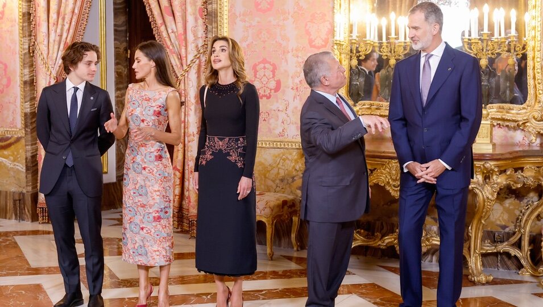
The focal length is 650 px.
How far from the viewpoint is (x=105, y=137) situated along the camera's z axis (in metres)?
4.14

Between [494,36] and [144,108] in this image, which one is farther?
[494,36]

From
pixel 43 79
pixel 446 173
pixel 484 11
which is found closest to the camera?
pixel 446 173

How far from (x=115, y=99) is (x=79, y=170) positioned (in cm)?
438

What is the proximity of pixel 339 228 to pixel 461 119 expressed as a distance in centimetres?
91

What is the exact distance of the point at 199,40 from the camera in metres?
6.46

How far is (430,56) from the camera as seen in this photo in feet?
11.9

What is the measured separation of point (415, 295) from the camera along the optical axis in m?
3.65

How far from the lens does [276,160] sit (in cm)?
618

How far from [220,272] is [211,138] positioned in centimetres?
78

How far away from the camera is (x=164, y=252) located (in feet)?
13.0

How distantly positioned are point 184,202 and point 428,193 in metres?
3.55

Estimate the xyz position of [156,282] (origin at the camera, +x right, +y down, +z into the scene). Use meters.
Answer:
(-0.86, 0.97, 4.87)

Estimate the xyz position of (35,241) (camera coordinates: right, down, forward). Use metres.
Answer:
(-2.30, 0.86, 6.35)

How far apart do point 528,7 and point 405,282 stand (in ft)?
8.70

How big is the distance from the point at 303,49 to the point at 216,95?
231cm

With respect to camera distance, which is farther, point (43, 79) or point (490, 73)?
point (43, 79)

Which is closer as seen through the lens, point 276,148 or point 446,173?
point 446,173

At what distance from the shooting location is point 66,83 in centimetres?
406

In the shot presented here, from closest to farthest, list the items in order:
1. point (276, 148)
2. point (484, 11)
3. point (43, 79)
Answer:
point (484, 11), point (276, 148), point (43, 79)

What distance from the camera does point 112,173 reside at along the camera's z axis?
27.2 feet

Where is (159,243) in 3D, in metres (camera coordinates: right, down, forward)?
(-0.68, 0.55, 3.97)

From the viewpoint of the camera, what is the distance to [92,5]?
308 inches
